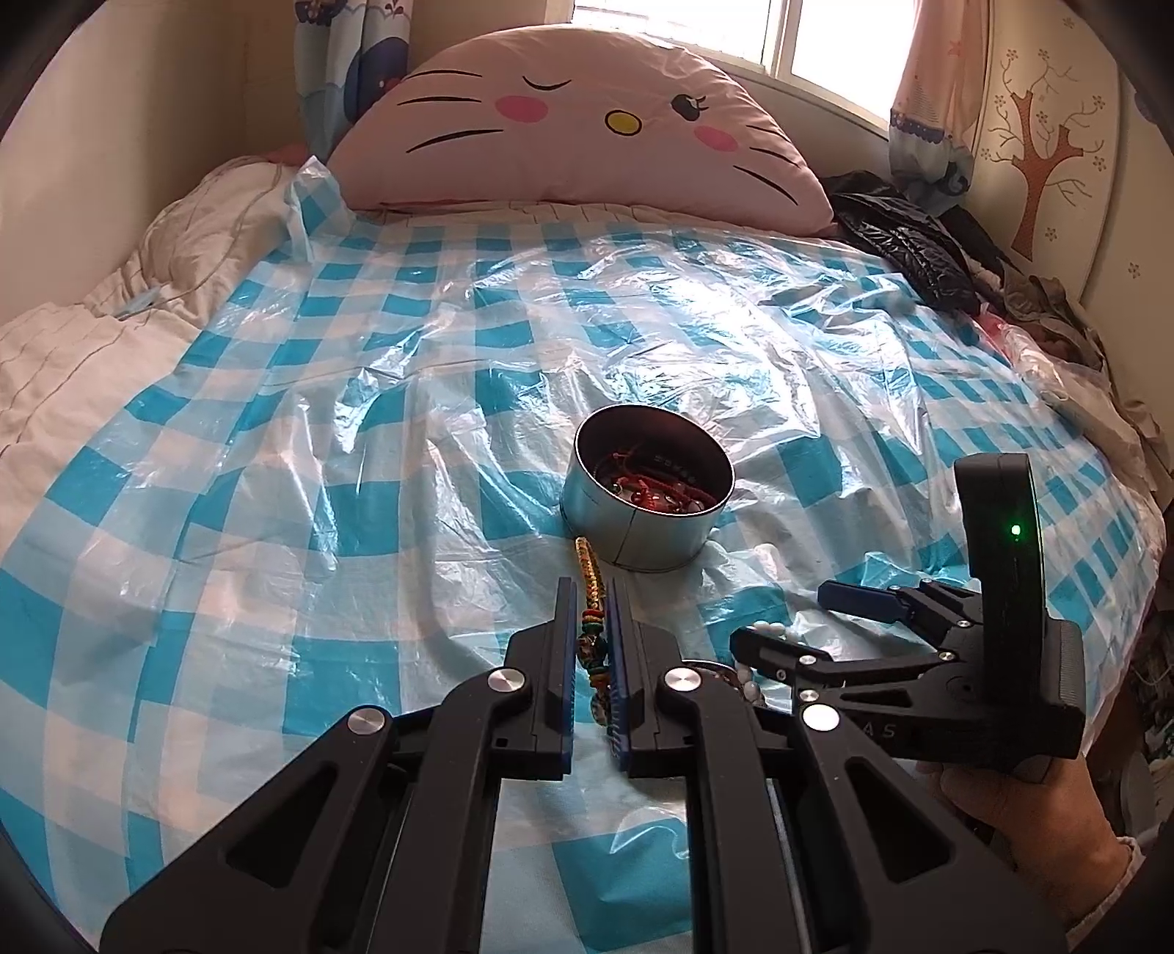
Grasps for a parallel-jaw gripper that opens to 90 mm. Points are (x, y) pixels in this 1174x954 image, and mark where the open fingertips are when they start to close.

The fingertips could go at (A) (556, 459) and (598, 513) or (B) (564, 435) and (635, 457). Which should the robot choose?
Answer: B

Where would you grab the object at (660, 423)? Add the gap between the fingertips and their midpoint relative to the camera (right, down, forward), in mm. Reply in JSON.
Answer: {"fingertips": [[558, 453], [609, 467]], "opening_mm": 33, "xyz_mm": [0, -11, 280]}

